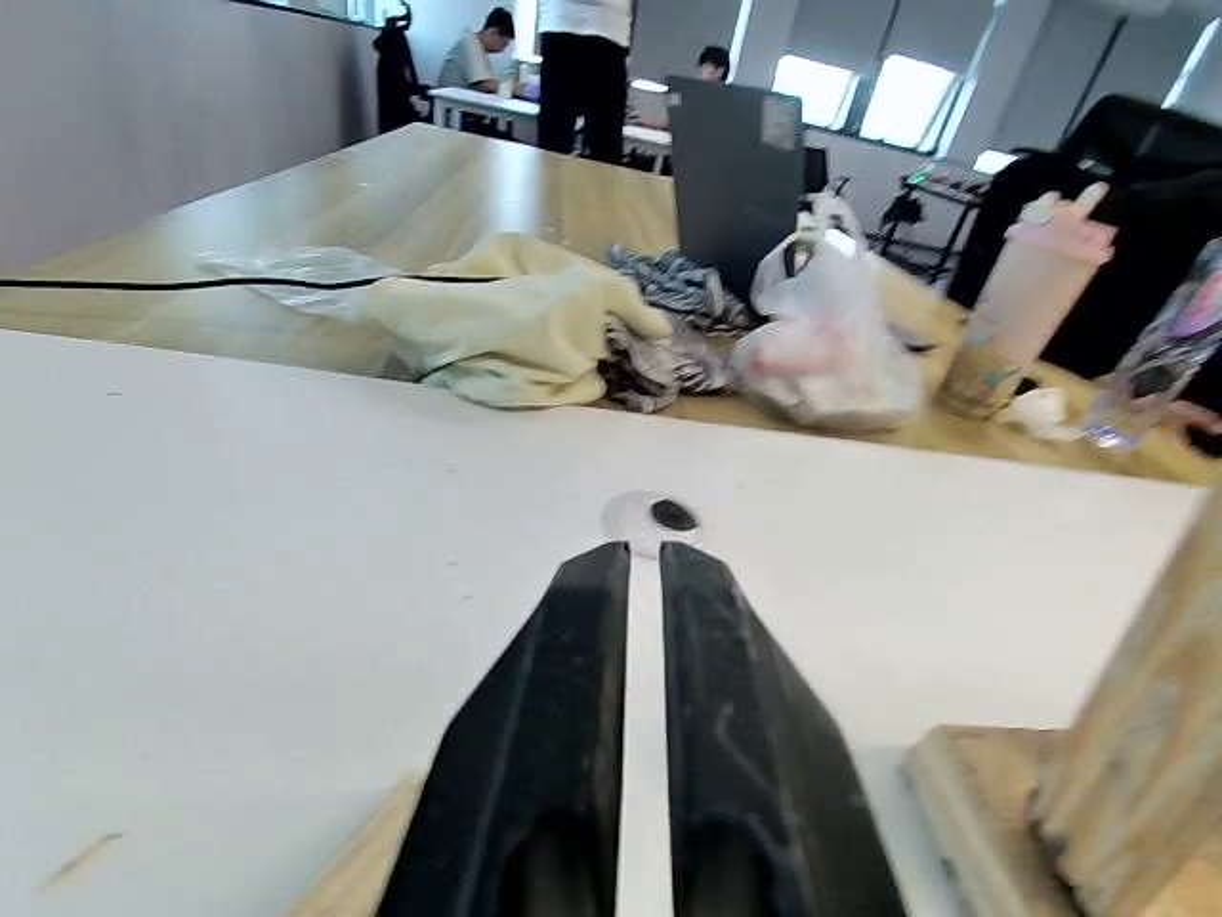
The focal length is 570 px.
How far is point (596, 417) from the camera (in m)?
0.380
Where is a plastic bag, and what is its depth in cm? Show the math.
Location: (829, 367)
Edge pixels: (733, 364), (879, 302)
Size in the image = sqrt((879 - 733)**2 + (364 - 302)**2) = 159 px
Actual size ~ 12.9 cm
Depth = focal length * actual size / size in the image = 570 * 12.9 / 159 = 46.2 cm
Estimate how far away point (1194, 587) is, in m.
0.132
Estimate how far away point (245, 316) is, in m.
0.402
